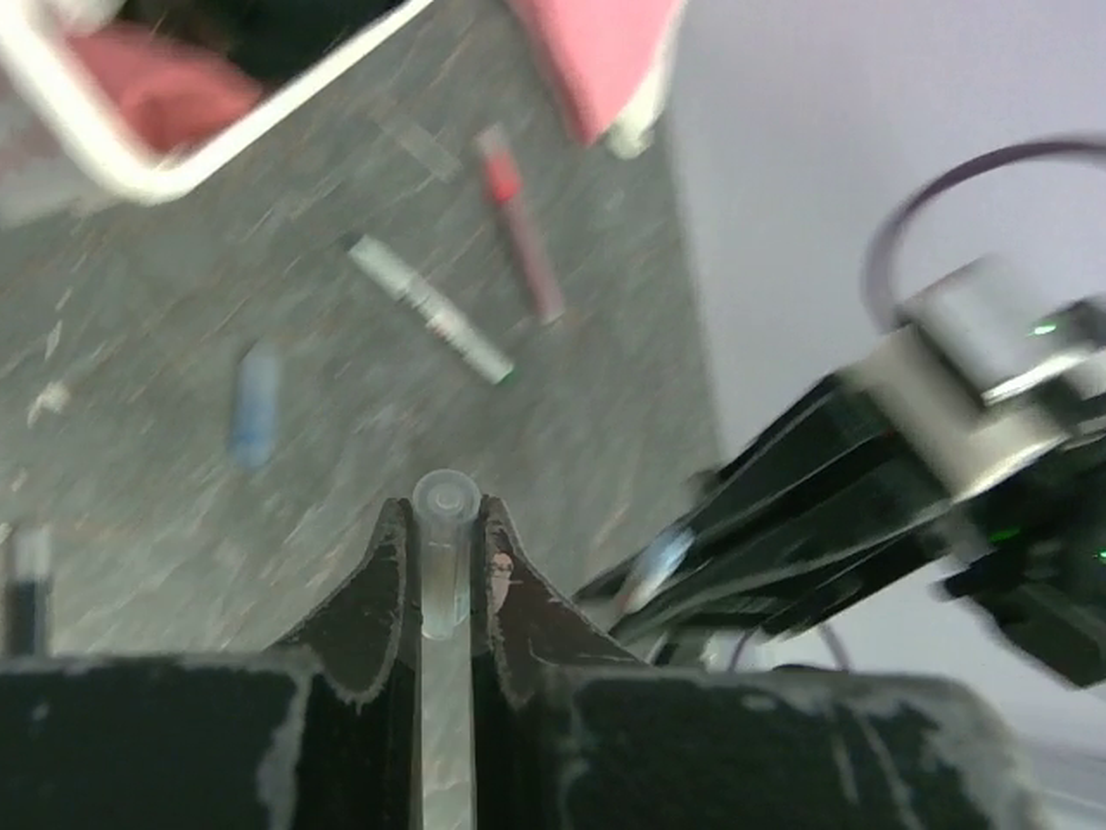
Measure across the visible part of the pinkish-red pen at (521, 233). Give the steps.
Actual size ≈ 11.7 cm
Opposite edges: (485, 130), (552, 320)
Size in the image = √((552 - 485)² + (320 - 130)²) = 201 px
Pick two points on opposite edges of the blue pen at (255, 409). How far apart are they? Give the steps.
Actual size ≈ 5.0 cm
Opposite edges: (249, 468), (264, 341)
Size in the image = √((264 - 249)² + (468 - 341)²) = 128 px
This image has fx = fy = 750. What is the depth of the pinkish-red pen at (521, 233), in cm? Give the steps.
Distance = focal length · actual size / size in the image = 750 · 11.7 / 201 = 43.7 cm
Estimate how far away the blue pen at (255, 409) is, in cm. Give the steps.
Distance = focal length · actual size / size in the image = 750 · 5.0 / 128 = 29.3 cm
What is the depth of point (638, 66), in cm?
53.5
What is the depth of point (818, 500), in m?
0.27
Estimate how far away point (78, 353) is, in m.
0.23
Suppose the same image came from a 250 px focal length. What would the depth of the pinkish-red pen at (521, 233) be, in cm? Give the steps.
Distance = focal length · actual size / size in the image = 250 · 11.7 / 201 = 14.6 cm
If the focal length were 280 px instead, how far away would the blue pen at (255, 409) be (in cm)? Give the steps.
Distance = focal length · actual size / size in the image = 280 · 5.0 / 128 = 10.9 cm
